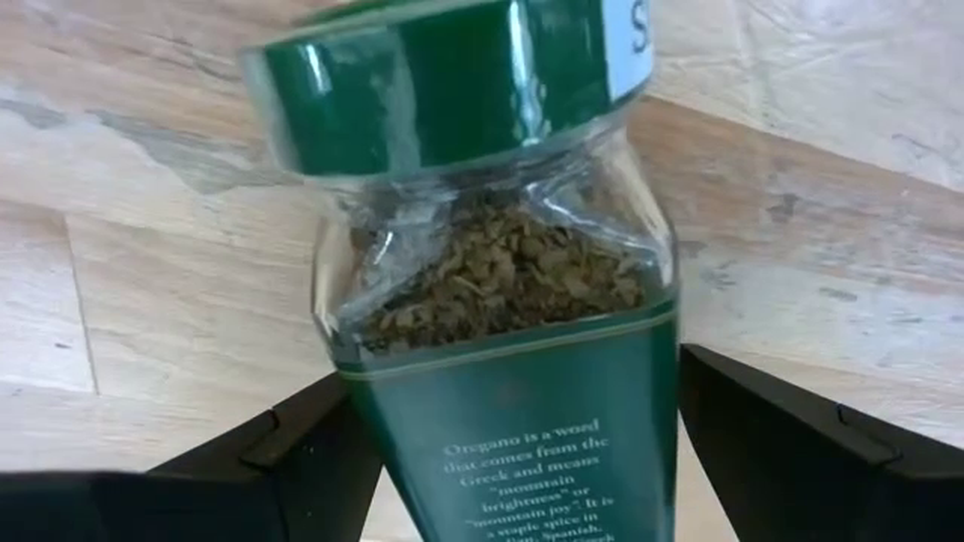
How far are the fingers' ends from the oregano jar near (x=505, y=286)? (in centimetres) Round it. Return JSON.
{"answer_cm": 5}

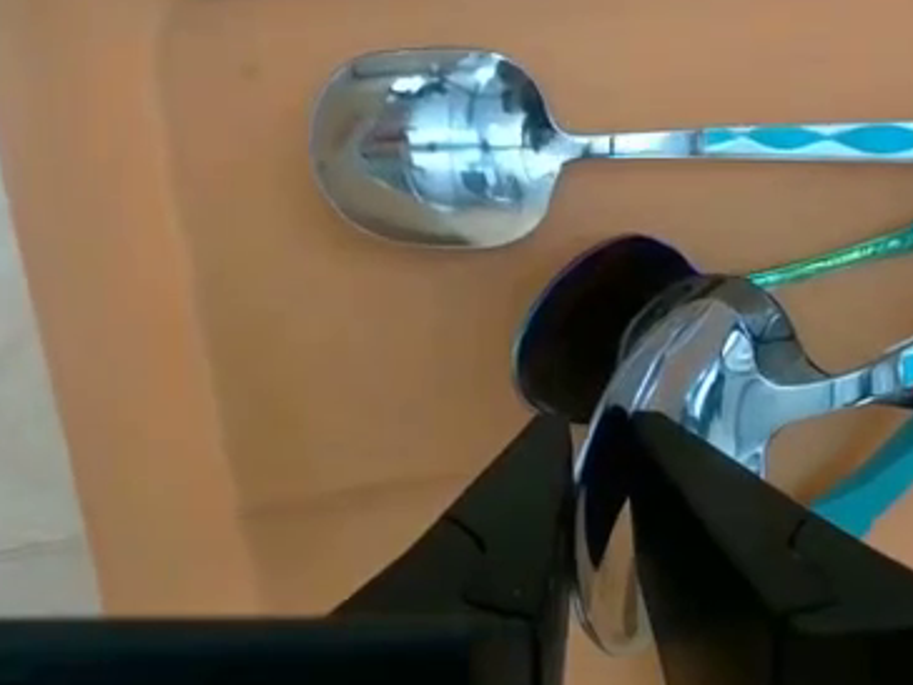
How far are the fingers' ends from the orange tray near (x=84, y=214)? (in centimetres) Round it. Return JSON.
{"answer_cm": 10}

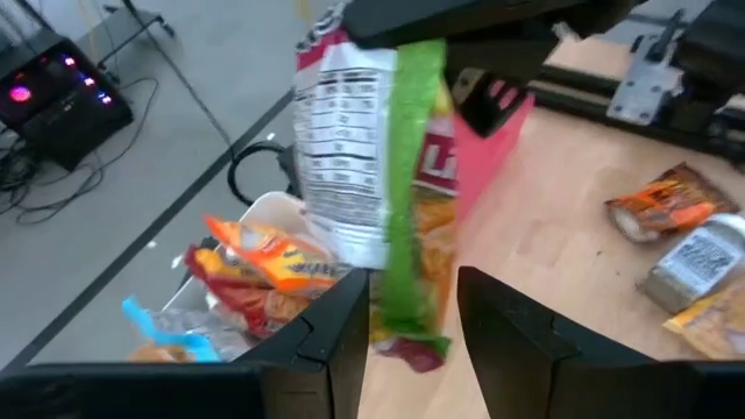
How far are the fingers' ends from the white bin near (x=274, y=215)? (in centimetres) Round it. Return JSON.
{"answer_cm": 35}

